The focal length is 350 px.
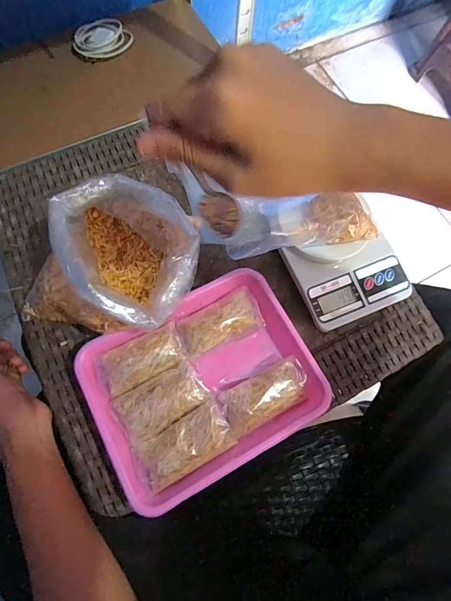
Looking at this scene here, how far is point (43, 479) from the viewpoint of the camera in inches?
12.34

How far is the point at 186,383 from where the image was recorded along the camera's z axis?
0.36m

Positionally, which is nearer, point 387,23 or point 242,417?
point 242,417

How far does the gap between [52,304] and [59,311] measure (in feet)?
0.04

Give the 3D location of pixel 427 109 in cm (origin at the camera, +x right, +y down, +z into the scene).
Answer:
(64.9, -61.5, 113.4)

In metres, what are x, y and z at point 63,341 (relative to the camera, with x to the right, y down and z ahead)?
(-0.183, 0.047, 0.399)

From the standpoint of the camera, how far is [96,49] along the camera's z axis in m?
0.70

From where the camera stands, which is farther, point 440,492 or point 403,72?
point 403,72

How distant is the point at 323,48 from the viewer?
3.767 ft

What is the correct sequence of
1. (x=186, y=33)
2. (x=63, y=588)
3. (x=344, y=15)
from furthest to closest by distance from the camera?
(x=344, y=15) → (x=186, y=33) → (x=63, y=588)

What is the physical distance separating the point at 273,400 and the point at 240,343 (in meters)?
0.08

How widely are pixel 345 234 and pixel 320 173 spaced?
0.746 ft

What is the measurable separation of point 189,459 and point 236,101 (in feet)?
1.00

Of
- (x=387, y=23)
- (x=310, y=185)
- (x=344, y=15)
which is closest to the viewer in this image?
(x=310, y=185)

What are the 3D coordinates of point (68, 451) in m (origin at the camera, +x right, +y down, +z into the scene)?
(-0.162, 0.155, 0.362)

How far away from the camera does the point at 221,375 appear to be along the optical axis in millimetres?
391

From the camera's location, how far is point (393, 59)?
3.755ft

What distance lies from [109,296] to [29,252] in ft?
0.58

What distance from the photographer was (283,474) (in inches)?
19.15

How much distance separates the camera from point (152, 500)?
0.33 m

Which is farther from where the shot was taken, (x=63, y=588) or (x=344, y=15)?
(x=344, y=15)

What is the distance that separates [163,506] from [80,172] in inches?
16.27

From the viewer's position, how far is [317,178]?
190 millimetres
